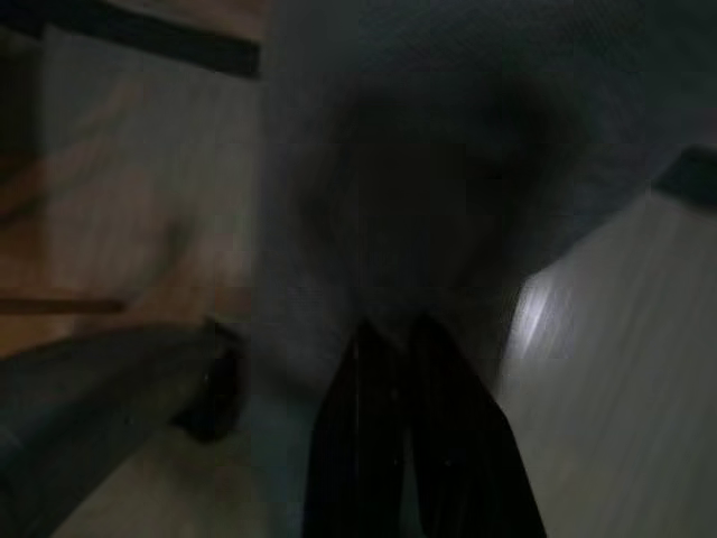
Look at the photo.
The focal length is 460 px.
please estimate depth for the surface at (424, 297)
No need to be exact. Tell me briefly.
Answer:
I'd say 95 mm.
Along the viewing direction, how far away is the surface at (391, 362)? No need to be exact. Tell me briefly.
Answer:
88 mm, roughly.
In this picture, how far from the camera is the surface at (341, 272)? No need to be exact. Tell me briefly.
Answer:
Its depth is about 101 mm.
